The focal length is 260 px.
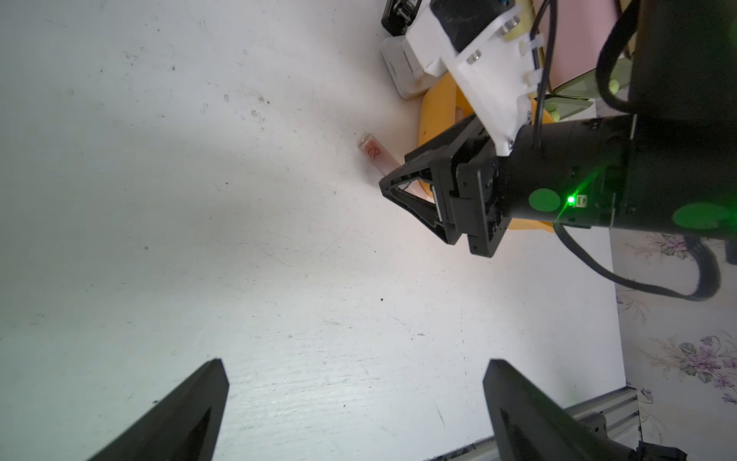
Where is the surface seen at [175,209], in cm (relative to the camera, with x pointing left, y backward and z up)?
(13.2, -18.1, 1.2)

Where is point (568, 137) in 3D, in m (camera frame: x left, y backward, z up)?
(-0.112, -0.142, 0.046)

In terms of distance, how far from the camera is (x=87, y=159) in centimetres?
16.0

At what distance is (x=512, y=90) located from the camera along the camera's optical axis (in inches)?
5.64

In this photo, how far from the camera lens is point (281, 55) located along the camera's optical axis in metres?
0.236

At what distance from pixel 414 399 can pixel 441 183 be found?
0.222m

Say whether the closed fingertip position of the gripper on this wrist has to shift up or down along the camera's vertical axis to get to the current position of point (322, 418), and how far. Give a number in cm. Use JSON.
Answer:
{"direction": "down", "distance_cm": 10.0}

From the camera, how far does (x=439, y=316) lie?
299mm

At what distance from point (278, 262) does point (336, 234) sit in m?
0.058

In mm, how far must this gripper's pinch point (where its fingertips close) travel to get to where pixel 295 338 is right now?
135

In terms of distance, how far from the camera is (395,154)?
0.293 metres

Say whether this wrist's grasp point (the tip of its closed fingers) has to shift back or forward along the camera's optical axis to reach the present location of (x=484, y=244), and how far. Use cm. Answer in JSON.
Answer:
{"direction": "forward", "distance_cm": 6.2}

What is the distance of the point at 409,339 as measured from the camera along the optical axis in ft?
0.896

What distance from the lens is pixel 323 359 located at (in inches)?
8.76

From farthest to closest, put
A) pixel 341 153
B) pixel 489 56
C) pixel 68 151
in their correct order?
1. pixel 341 153
2. pixel 68 151
3. pixel 489 56

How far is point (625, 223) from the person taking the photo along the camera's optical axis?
0.123m

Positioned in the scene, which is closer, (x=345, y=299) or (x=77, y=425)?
(x=77, y=425)

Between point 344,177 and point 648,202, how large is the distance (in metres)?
0.205

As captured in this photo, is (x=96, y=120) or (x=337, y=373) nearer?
(x=96, y=120)

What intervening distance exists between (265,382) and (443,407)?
201 millimetres

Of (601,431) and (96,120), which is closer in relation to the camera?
(96,120)

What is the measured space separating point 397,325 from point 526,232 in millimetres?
293

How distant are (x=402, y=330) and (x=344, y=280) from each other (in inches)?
3.29

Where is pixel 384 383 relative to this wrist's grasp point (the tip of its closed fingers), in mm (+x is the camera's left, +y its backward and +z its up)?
(-20, -156, -91)

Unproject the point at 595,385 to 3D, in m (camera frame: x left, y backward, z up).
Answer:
(-0.440, -0.491, -0.282)

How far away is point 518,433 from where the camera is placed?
78mm

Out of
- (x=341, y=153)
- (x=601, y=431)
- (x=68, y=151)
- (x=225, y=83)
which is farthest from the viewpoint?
(x=601, y=431)
